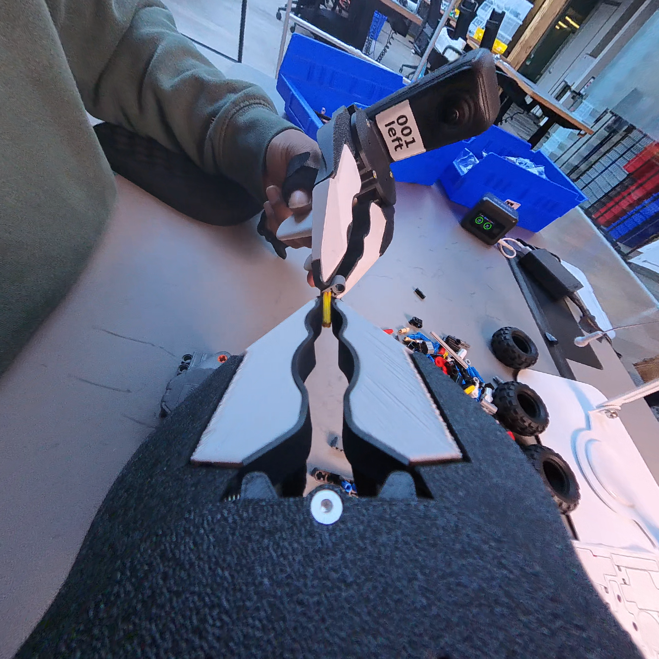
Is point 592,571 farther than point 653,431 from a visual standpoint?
No

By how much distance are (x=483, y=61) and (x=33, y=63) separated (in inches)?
10.80

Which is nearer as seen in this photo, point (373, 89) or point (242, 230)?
point (242, 230)

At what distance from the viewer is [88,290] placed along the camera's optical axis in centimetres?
21.1

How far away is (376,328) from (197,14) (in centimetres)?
397.3

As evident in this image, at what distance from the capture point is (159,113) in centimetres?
27.5

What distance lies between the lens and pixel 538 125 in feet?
14.731

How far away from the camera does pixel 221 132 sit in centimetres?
25.5

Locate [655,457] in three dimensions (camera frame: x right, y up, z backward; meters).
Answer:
(0.418, -0.164, -0.355)

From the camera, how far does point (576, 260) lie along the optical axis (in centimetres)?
277.2

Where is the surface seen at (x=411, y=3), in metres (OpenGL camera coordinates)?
(0.602, 2.408, -2.043)

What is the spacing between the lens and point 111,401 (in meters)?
0.179

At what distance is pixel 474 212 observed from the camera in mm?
496

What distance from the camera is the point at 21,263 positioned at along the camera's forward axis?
174 millimetres

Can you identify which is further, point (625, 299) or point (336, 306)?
point (625, 299)

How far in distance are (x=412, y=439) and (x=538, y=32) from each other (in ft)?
20.766

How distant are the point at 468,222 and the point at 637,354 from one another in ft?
8.694
